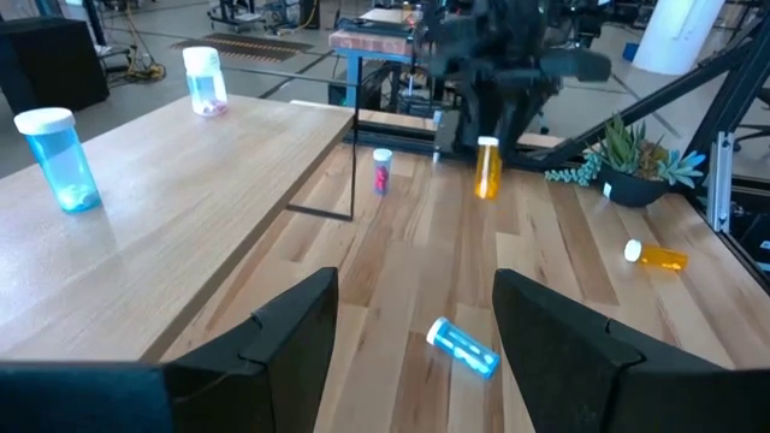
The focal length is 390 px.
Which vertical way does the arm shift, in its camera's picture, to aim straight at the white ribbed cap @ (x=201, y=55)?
up
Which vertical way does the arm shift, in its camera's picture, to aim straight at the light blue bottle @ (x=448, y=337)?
down
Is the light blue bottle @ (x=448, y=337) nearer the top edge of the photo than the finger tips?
no
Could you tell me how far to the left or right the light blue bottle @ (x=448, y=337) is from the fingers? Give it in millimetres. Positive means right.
44
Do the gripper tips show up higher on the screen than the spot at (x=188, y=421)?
yes
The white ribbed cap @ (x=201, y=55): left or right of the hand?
left
